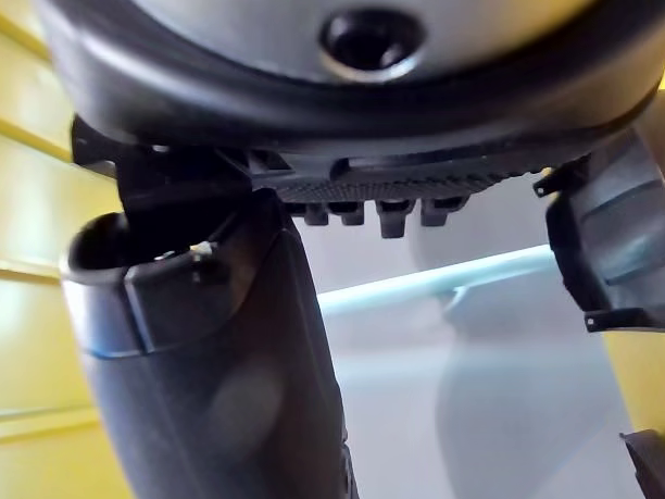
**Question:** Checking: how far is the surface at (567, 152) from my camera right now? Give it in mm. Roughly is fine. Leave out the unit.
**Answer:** 63

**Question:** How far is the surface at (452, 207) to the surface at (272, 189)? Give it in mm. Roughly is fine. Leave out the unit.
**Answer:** 57

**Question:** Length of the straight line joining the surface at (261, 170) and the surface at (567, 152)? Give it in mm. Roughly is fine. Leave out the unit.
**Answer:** 62

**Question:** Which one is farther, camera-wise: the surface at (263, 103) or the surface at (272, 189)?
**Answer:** surface at (272, 189)

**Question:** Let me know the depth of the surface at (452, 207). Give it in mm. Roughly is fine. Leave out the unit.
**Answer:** 102

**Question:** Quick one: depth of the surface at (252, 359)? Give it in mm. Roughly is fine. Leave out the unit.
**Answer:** 61

